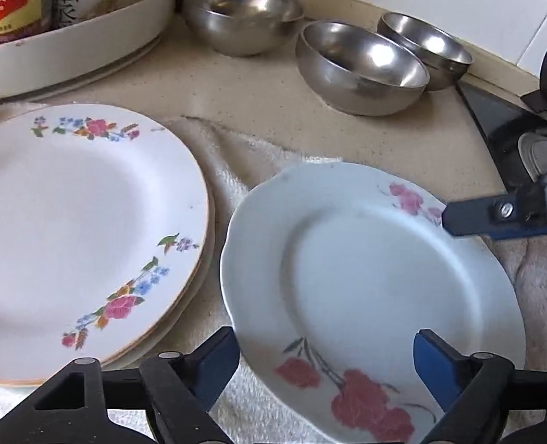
which one is more distant the surface at (545,36) or the surface at (104,353)
surface at (545,36)
distance camera the surface at (476,45)
Use meters.
0.466
From where this photo was taken, how far away is the surface at (350,291)? Use meters.
0.193
For the surface at (166,422) and the surface at (239,129), which is farther from the camera?
surface at (239,129)
Is the surface at (332,25) out past 0.7 meters from the camera?
no
